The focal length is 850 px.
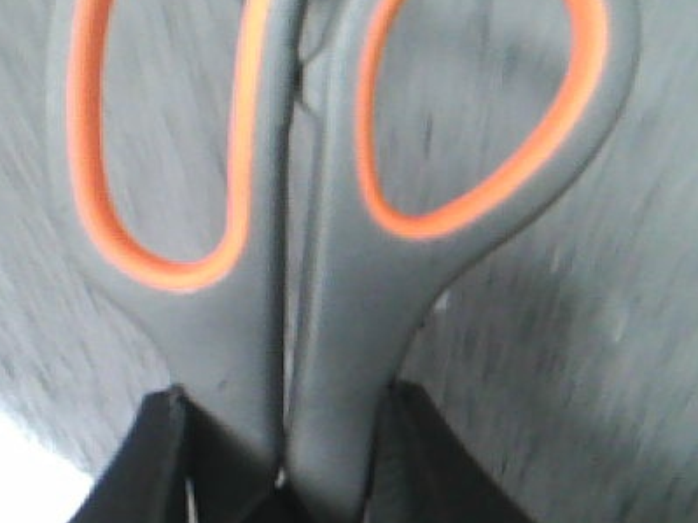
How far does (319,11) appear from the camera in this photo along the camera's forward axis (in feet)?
0.597

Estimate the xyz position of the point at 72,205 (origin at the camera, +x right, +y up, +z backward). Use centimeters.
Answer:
(-3.3, 0.7, -10.0)

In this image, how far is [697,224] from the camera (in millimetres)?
196

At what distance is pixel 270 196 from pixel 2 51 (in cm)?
11.7

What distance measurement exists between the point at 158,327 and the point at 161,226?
0.082 m

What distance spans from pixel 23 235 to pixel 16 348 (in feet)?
0.080

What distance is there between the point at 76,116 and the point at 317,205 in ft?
0.100

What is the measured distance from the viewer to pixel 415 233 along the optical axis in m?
0.102

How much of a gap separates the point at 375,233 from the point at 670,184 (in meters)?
0.118

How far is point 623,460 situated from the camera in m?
0.187

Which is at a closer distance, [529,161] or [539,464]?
[529,161]

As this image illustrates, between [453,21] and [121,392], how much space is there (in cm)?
11.1

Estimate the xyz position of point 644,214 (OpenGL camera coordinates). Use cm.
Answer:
(6.5, 1.1, -19.6)

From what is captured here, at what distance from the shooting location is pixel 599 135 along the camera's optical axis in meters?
0.102

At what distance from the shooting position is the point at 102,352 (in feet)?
0.589

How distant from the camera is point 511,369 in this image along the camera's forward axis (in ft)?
0.616

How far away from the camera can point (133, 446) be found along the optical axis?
0.317 ft

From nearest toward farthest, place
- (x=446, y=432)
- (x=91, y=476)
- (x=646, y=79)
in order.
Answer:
1. (x=446, y=432)
2. (x=91, y=476)
3. (x=646, y=79)

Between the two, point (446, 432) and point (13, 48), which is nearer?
point (446, 432)

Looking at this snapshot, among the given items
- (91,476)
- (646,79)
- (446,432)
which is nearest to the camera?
(446,432)

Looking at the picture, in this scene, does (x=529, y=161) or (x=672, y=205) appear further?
(x=672, y=205)

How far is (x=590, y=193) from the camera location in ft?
0.640

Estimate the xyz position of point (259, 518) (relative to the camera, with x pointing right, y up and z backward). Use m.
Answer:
(-0.012, -0.034, -0.114)
